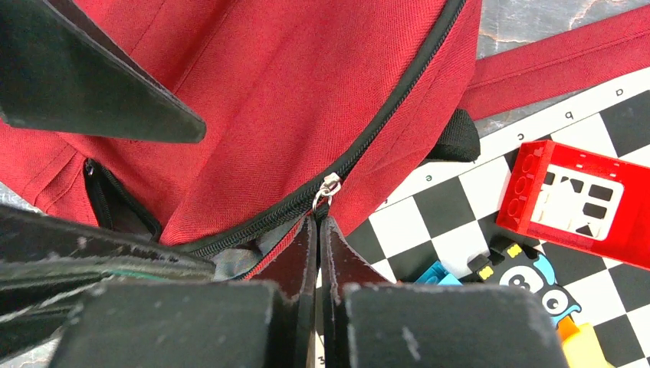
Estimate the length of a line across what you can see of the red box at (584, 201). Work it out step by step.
Real size ≈ 6.8 cm
Opposite edges: (572, 248), (598, 154)
Size in the image = √((598 - 572)² + (248 - 154)²) = 98 px
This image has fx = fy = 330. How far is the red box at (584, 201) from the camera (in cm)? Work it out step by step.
Depth = focal length × real size / size in the image = 330 × 6.8 / 98 = 22.9 cm
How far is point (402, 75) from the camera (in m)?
0.147
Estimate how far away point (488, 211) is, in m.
0.251
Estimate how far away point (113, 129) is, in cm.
12.6
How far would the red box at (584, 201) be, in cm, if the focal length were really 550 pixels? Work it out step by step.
Depth = focal length × real size / size in the image = 550 × 6.8 / 98 = 38.2 cm
